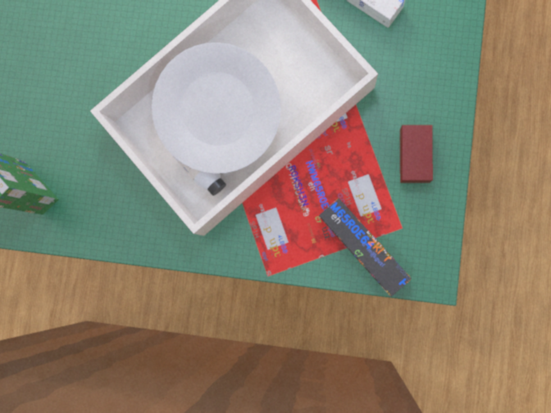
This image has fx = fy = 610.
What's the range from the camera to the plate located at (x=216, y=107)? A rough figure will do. Approximately 975 millimeters.
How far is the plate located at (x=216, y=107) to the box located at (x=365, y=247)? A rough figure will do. Approximately 326 millimeters.
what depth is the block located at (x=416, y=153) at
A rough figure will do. Approximately 967 millimeters.
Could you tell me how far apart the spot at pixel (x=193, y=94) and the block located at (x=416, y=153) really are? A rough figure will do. Approximately 369 millimeters.
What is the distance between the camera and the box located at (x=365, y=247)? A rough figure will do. Approximately 957 millimeters.
